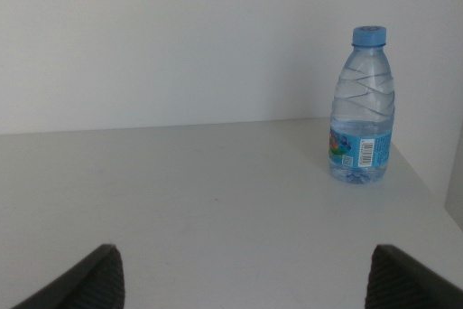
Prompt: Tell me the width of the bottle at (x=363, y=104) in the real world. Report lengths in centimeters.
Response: Best guess: 6.1 centimeters.

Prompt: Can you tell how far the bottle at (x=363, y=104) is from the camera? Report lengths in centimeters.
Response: Approximately 42.0 centimeters.

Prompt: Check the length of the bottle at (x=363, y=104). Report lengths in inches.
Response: That's around 6.5 inches.

